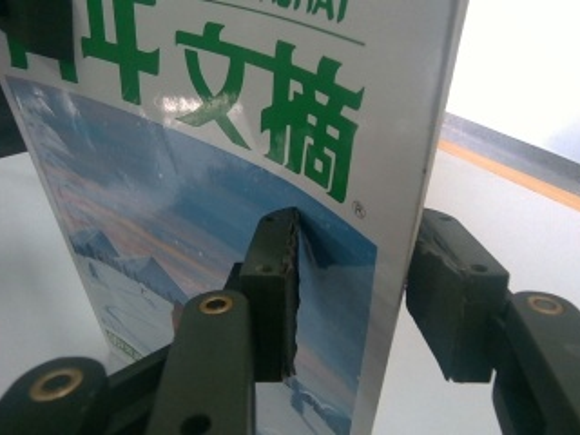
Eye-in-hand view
Q1. Between pixel (x=577, y=294) and pixel (x=28, y=211), which is at greater depth?
A1. pixel (x=28, y=211)

Q2. Estimate the true distance between pixel (x=390, y=401) and pixel (x=577, y=294).
A2. 0.187 meters

Q3. how much farther is pixel (x=390, y=401) compared to pixel (x=78, y=44)
A3. 0.109 meters

Q4. In this picture, how far from the camera is pixel (x=560, y=75)?
A4. 1.468 meters

Q5. What distance is pixel (x=196, y=107) from the camera at?
A5. 0.106 meters

Q6. What's the range from the camera to pixel (x=267, y=301)?
A6. 0.074 meters

Q7. what's the real distance pixel (x=28, y=211) to pixel (x=267, y=301)
A7. 0.417 meters

